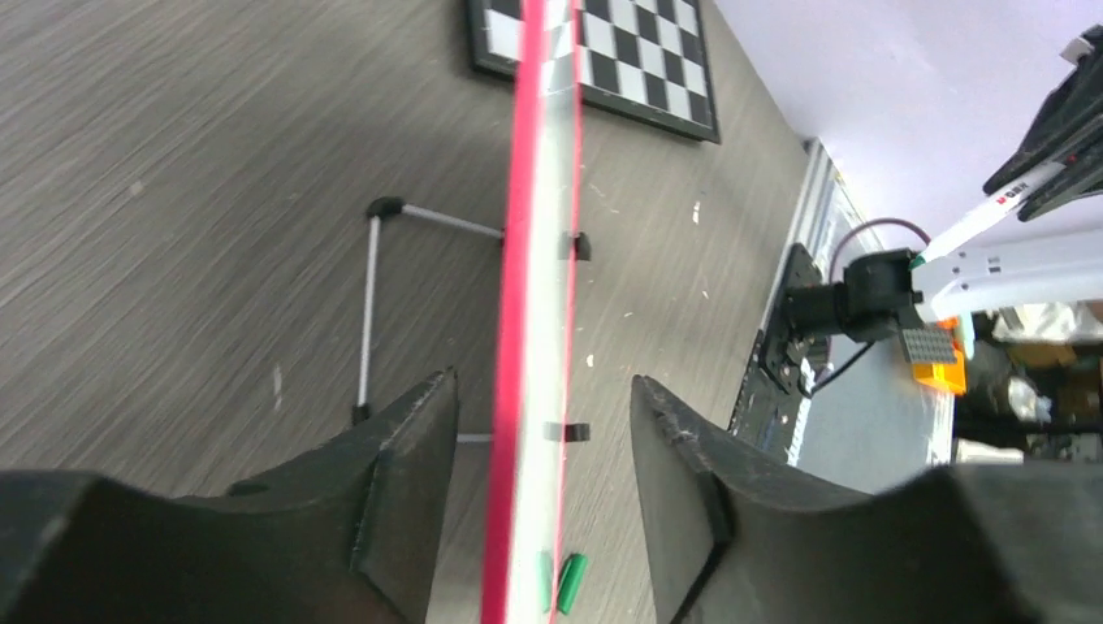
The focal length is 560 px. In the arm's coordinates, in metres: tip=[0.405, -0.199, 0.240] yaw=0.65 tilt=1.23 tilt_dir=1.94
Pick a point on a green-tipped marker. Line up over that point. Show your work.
Green-tipped marker: pixel (572, 572)
Going straight down, the gripper lands at: (306, 425)
Offset right in the image ~ 0.201 m
Offset up in the image ~ -0.100 m
Image right, in the arm's axes = (cos(yaw), sin(yaw)) = (cos(0.65), sin(0.65)) = (0.796, 0.605)
Image up, in the arm's axes = (-sin(yaw), cos(yaw)) = (-0.605, 0.796)
Move = offset right * image right + offset up * image up = 0.201 * (0.796, 0.605) + (-0.100) * (-0.605, 0.796) = (0.220, 0.042) m
Target = tip + move = (0.405, -0.199) + (0.220, 0.042) = (0.625, -0.157) m
Distance to move = sqrt(0.220**2 + 0.042**2) = 0.224 m
Lined up already (within 0.02 m)? 0.224 >= 0.02, so no
